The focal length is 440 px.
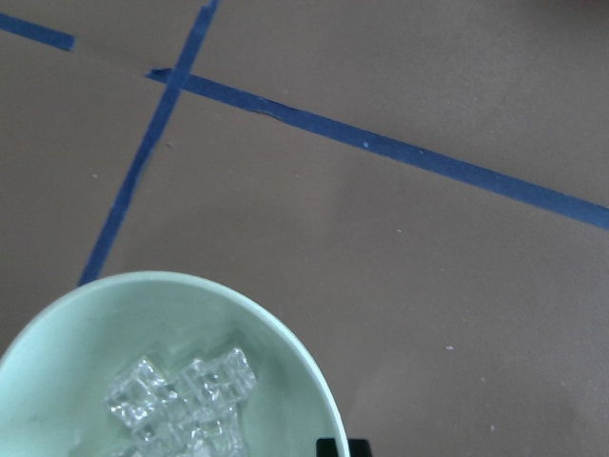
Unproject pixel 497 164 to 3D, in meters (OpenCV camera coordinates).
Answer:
(0.094, -0.031, 0.216)

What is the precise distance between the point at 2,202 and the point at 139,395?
5.89 inches

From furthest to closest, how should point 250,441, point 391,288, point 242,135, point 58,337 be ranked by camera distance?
point 242,135 > point 391,288 > point 250,441 > point 58,337

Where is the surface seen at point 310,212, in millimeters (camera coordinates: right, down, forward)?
(3, -7, 226)

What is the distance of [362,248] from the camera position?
22.0 cm

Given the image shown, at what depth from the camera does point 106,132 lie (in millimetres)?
249

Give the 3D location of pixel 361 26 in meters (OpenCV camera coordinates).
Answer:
(0.030, -0.108, 0.236)

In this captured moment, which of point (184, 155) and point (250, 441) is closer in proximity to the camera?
point (250, 441)

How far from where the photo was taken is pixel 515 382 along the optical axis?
202 mm

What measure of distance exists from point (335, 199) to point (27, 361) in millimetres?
148

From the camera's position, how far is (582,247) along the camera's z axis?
206 mm

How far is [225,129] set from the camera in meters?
0.239

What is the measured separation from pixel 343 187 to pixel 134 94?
13.1 centimetres

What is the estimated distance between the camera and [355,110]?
23.0 centimetres

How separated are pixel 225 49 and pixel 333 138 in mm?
80

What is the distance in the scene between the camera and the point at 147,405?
0.618 feet

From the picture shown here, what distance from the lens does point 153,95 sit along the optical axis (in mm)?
248

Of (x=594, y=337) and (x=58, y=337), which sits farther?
(x=594, y=337)

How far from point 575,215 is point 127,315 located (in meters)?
0.206

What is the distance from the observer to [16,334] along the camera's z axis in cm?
24.0

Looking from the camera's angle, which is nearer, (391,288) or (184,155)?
(391,288)

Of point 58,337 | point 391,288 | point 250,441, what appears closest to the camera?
point 58,337

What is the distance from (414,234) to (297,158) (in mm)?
72
